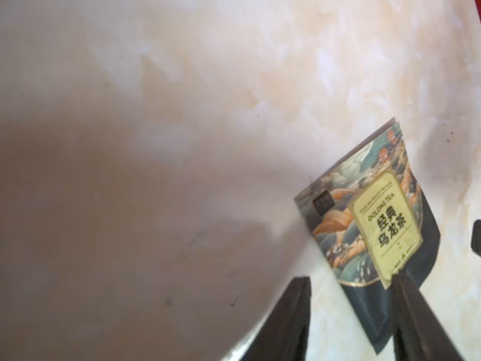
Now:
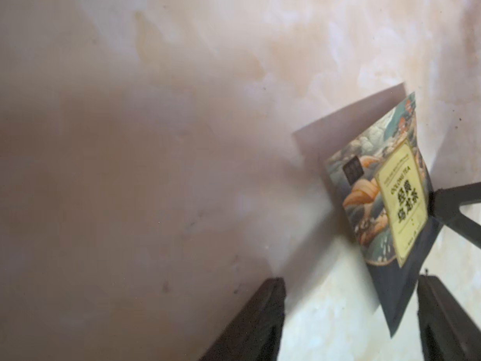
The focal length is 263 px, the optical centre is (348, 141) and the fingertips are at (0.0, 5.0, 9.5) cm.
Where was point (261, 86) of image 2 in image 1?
[254, 113]
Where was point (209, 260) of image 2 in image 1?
[207, 276]
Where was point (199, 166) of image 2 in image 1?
[199, 190]
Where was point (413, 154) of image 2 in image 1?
[398, 181]
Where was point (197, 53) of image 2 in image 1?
[196, 88]
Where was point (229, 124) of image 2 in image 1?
[226, 150]
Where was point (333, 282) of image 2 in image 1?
[326, 296]
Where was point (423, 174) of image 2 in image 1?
[414, 198]
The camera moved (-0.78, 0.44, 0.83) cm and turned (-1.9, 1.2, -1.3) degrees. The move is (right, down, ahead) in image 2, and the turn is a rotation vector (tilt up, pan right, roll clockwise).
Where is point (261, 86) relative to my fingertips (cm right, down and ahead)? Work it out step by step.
In image 1: (254, 113)
Lens distortion: small
With the camera's turn undone = (254, 113) rotated by (1.9, -1.2, 1.3) degrees = (248, 102)
Shift in y = 102 - 86 = 16 px
Pixels from centre = 102 - 141 = -39 px
Depth = (focal length * move down - pixels from centre * move ahead) / shift = (263 * 0.44 - (-39) * 0.83) / 16 = (115.72 - (-32.37)) / 16 = 148.09 / 16 = 9.3 cm
Right of the camera = (x - centre x) * depth / focal length = (261 - 348) * 9.3 / 263 = -3.1 cm
Down from the camera = (y - centre y) * depth / focal length = (86 - 141) * 9.3 / 263 = -1.9 cm
From the fingertips = (right, down, depth) - fingertips = (-3.1, -1.9, 9.3) - (0.0, 5.0, 9.5) = (-3.1, -6.9, -0.2) cm
Would closing now pinch that exact spot? no
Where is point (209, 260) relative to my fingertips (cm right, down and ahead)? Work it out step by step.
In image 1: (207, 276)
Lens distortion: small
With the camera's turn undone = (207, 276) rotated by (1.9, -1.2, 1.3) degrees = (199, 263)
Shift in x = 199 - 209 = -10 px
Pixels from centre = 199 - 348 = -149 px
Depth = (focal length * move right - pixels from centre * move ahead) / shift = (263 * (-0.78) - (-149) * 0.83) / (-10) = (-205.14 - (-123.67)) / (-10) = -81.47 / (-10) = 8.1 cm
Right of the camera ≈ -4.3 cm
Down from the camera ≈ 3.4 cm
From the fingertips = (right, down, depth) - fingertips = (-4.3, 3.4, 8.1) - (0.0, 5.0, 9.5) = (-4.3, -1.6, -1.4) cm
Would closing now pinch that exact spot? no
